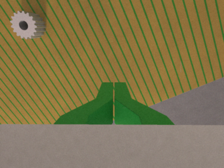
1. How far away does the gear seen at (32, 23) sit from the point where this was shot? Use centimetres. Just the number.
15.5
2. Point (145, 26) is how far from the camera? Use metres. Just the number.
0.173
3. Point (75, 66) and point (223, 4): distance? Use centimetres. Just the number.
19.0
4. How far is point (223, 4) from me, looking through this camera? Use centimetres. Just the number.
16.2
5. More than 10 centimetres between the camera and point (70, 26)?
yes
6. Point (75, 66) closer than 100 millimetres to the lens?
no
